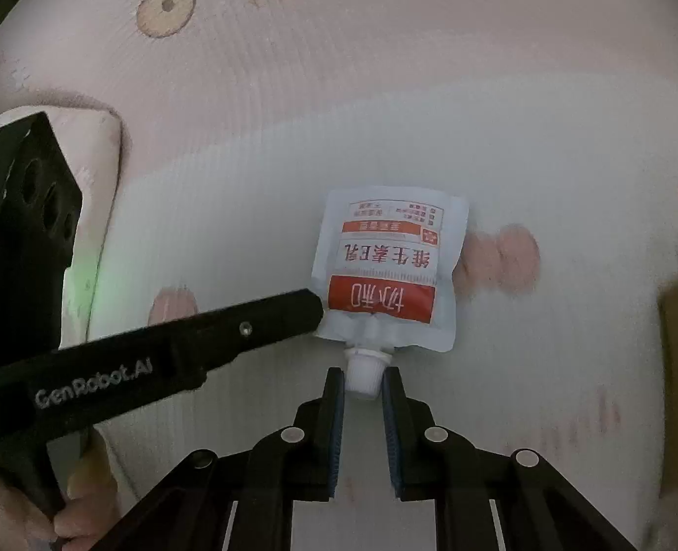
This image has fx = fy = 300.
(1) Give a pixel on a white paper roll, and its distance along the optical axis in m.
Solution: not visible
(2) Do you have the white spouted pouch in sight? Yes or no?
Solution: yes
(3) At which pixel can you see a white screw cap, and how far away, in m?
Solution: [366, 373], 0.108 m
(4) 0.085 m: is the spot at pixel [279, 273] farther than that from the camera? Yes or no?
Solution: yes
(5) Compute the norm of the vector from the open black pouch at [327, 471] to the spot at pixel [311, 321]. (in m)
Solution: not in this picture
